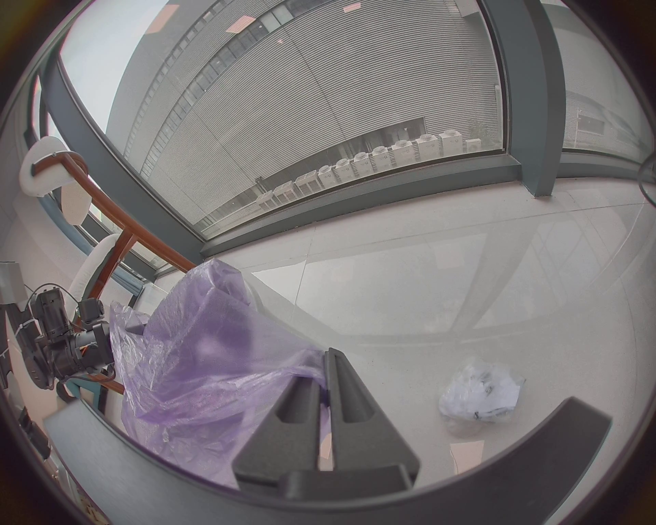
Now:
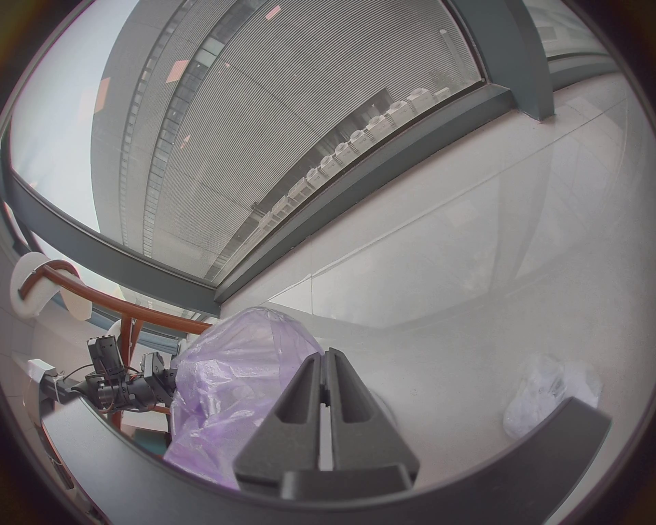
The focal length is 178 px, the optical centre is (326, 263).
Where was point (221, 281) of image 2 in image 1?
[212, 237]
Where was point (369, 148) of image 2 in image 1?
[387, 170]
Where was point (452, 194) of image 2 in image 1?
[442, 227]
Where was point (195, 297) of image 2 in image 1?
[184, 242]
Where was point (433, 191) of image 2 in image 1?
[428, 220]
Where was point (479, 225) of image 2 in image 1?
[454, 255]
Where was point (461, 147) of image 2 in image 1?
[462, 195]
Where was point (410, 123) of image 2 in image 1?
[431, 162]
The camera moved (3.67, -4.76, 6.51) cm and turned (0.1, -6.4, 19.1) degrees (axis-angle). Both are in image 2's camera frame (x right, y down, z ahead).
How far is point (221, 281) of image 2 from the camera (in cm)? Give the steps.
In image 1: (212, 237)
Lens distortion: too large to triangulate
Depth ≈ 87.3 cm
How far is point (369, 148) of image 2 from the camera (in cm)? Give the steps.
In image 1: (387, 170)
Lens distortion: too large to triangulate
Depth ≈ 39.4 cm
